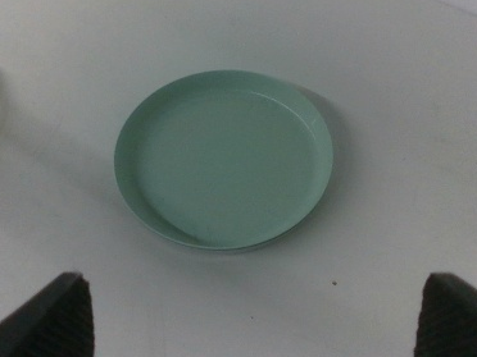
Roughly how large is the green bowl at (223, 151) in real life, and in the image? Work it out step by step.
Actual size: about 18.6 cm
Opposite edges: (114, 159), (332, 159)
Apparent size = 332 - 114 = 218 px
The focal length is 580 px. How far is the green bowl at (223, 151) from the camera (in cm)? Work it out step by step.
Distance from the camera = focal length * actual size / apparent size = 580 * 18.6 / 218 = 49.5 cm
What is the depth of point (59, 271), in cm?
45.6
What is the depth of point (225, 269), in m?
0.448
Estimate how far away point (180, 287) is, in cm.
44.2
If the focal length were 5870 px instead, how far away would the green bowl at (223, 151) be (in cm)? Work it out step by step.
Distance from the camera = focal length * actual size / apparent size = 5870 * 18.6 / 218 = 500.8 cm
